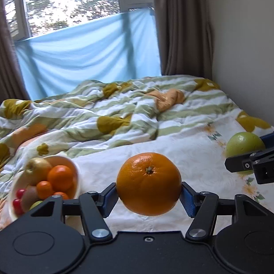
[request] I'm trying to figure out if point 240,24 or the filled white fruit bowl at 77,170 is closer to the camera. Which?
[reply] The filled white fruit bowl at 77,170.
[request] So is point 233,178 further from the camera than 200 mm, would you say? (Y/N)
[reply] Y.
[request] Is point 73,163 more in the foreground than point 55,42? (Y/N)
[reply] Y.
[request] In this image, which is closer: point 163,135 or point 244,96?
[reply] Point 163,135.
